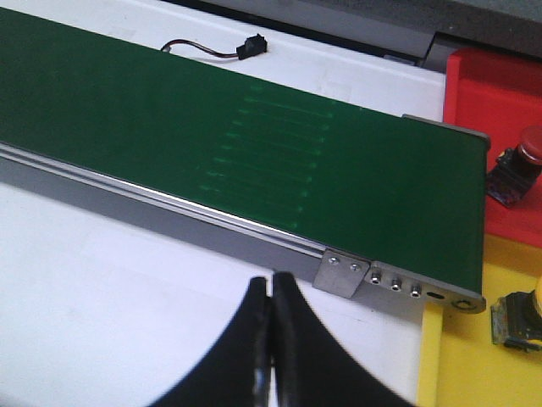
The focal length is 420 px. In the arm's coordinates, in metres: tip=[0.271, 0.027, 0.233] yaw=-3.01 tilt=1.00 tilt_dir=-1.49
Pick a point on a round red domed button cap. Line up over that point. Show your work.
Round red domed button cap: at (531, 135)
Where the gripper would land: below the image
Offset right in the image: about 0.233 m
Offset up in the image: about 0.210 m
Image right, in the arm's axes = (cos(yaw), sin(yaw)) = (cos(-3.01), sin(-3.01)) = (-0.991, -0.131)
Image up, in the arm's axes = (-sin(yaw), cos(yaw)) = (0.131, -0.991)
Move = offset right * image right + offset up * image up = 0.233 * (-0.991, -0.131) + 0.210 * (0.131, -0.991) = (-0.203, -0.239) m
Goal = tip + move = (0.271, 0.027) + (-0.203, -0.239) = (0.068, -0.212) m
Length of the move = sqrt((-0.203)^2 + (-0.239)^2) = 0.314 m
Lined up before the move (within 0.02 m)? 0.314 >= 0.02, so no
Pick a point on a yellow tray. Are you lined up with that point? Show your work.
Yellow tray: at (466, 370)
Where the gripper would land: below the image
Offset right in the image: about 0.161 m
Offset up in the image: about 0.037 m
Image right, in the arm's axes = (cos(yaw), sin(yaw)) = (cos(-3.01), sin(-3.01)) = (-0.991, -0.131)
Image up, in the arm's axes = (-sin(yaw), cos(yaw)) = (0.131, -0.991)
Move = offset right * image right + offset up * image up = 0.161 * (-0.991, -0.131) + 0.037 * (0.131, -0.991) = (-0.155, -0.058) m
Goal = tip + move = (0.271, 0.027) + (-0.155, -0.058) = (0.116, -0.031) m
Length of the move = sqrt((-0.155)^2 + (-0.058)^2) = 0.165 m
Lined up (within 0.02 m)? 0.165 >= 0.02, so no
